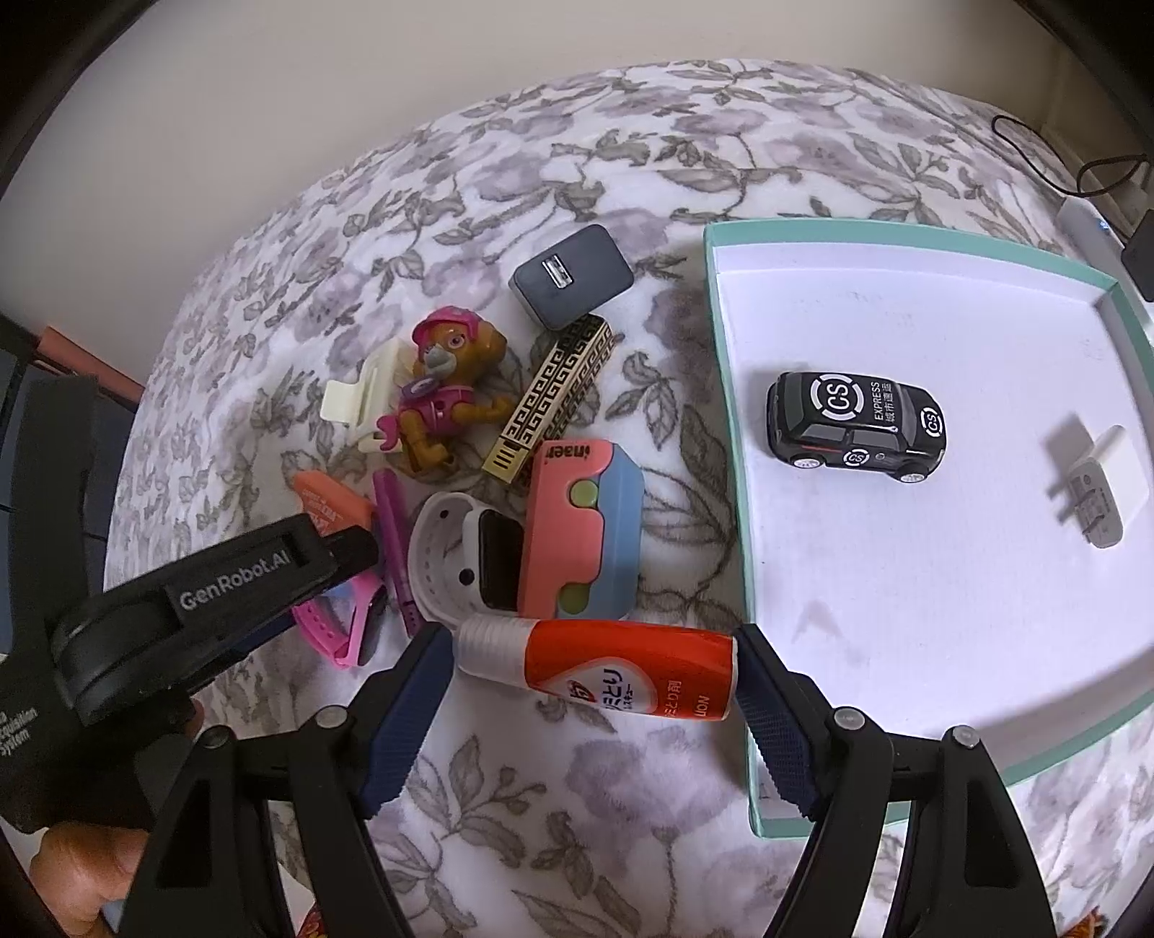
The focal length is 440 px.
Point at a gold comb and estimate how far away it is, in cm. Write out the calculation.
Position in the image: (555, 397)
Edges: (529, 386), (572, 413)
Apparent size = sqrt((572 - 529)**2 + (413 - 386)**2) = 51 px
True size ~ 2.1 cm
Depth = focal length * true size / apparent size = 440 * 2.1 / 51 = 18.1 cm
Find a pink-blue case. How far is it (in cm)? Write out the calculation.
Position in the image: (585, 533)
Edges: (525, 524), (640, 536)
Apparent size = sqrt((640 - 525)**2 + (536 - 524)**2) = 116 px
True size ~ 4.0 cm
Depth = focal length * true size / apparent size = 440 * 4.0 / 116 = 15.2 cm
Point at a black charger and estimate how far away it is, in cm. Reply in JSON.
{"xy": [570, 274], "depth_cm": 15.1}
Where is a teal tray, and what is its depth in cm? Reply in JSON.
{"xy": [722, 361], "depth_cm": 13.8}
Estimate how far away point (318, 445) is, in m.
0.227
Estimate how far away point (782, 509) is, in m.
0.147
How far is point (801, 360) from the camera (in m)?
0.157
